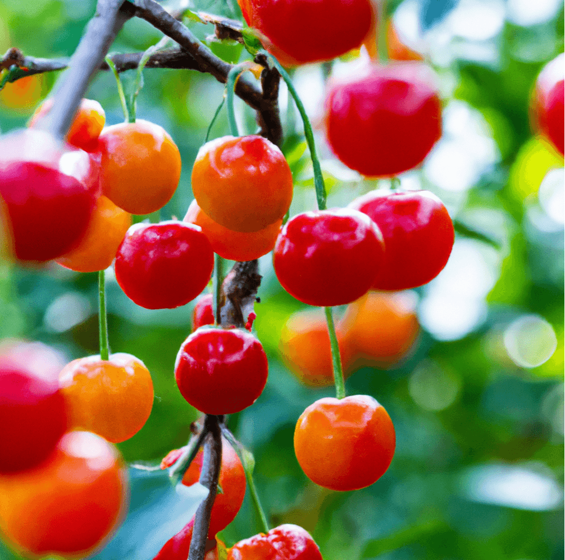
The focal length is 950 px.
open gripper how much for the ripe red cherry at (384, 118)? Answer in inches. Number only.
0.8
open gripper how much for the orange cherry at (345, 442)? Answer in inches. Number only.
0.9
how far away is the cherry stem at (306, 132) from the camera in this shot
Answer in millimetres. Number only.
186
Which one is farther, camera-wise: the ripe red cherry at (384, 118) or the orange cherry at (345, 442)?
orange cherry
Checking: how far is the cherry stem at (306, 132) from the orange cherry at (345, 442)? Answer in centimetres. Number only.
6.5
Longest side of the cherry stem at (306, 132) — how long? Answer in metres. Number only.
0.033
